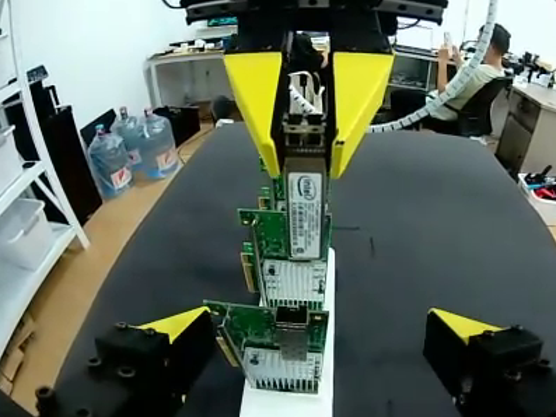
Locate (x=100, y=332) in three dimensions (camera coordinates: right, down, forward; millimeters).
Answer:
(-215, 144, 281)

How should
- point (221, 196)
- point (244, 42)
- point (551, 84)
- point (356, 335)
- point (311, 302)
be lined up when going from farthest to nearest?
1. point (551, 84)
2. point (221, 196)
3. point (356, 335)
4. point (311, 302)
5. point (244, 42)

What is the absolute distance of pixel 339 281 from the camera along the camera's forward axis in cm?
33.2

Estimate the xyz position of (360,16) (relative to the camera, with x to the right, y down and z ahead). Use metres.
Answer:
(0.041, -0.105, 0.130)

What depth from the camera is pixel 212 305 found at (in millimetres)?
148

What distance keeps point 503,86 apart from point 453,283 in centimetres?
169.6

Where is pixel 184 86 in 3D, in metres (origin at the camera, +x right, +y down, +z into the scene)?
(-1.132, -1.410, 3.122)

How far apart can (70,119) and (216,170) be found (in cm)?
147.4

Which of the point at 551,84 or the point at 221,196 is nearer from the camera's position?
the point at 221,196

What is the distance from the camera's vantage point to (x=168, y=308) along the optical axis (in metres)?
0.312

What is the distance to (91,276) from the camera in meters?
1.289

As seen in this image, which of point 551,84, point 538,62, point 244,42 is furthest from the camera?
point 551,84

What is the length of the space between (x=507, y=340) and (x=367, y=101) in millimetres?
104

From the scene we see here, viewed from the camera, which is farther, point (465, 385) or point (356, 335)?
point (356, 335)

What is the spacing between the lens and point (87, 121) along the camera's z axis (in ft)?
6.241

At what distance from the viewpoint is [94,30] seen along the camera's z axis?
1.664m

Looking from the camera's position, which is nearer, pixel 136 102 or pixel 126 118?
pixel 126 118

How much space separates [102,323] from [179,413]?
0.485 feet

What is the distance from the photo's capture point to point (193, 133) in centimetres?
258.4

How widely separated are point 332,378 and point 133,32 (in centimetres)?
289.1

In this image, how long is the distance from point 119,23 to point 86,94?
699mm

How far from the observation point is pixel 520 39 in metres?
1.831

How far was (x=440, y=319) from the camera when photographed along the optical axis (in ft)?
0.279
